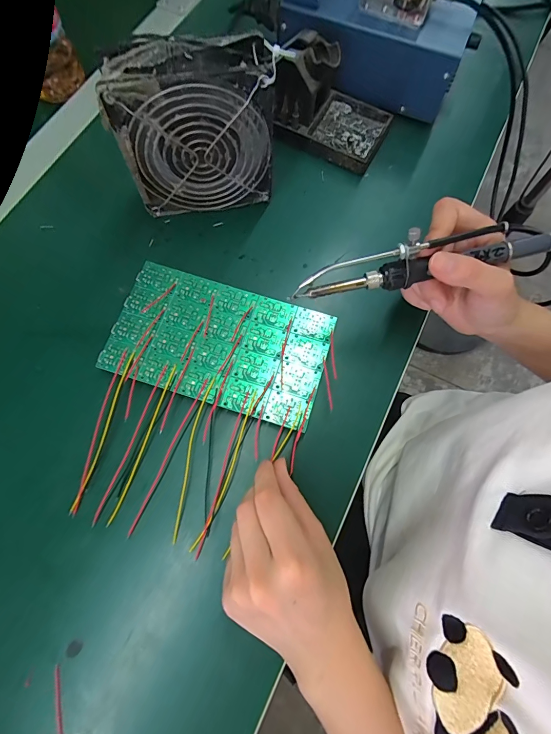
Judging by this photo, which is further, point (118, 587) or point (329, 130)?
point (329, 130)

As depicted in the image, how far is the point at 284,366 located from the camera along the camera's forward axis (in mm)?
291

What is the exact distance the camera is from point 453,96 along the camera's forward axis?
40.2 centimetres

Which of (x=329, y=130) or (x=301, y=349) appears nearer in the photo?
(x=301, y=349)

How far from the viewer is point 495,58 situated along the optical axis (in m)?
0.394

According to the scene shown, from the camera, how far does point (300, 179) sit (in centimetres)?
36.4

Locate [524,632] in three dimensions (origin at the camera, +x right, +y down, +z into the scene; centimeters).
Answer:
(10.6, 11.3, 15.2)

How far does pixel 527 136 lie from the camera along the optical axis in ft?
4.689

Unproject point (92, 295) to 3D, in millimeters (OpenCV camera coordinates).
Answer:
(-164, -64, 318)

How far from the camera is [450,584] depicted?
0.189 m

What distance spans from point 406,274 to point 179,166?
205mm

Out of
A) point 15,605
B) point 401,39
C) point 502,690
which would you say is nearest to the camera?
point 502,690

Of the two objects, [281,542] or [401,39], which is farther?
[401,39]

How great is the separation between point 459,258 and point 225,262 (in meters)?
0.196

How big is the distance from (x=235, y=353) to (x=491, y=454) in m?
0.192

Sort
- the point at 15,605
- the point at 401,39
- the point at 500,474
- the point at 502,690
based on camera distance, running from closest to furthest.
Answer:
the point at 502,690 → the point at 500,474 → the point at 15,605 → the point at 401,39

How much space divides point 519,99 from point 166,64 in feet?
1.338

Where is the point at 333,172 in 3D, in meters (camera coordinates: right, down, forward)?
(0.060, -0.200, 0.366)

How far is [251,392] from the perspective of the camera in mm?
283

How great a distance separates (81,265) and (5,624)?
0.930 ft

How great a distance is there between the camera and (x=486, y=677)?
0.160 m

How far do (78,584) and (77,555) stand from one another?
1.9cm

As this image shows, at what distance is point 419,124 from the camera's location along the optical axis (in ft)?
1.267
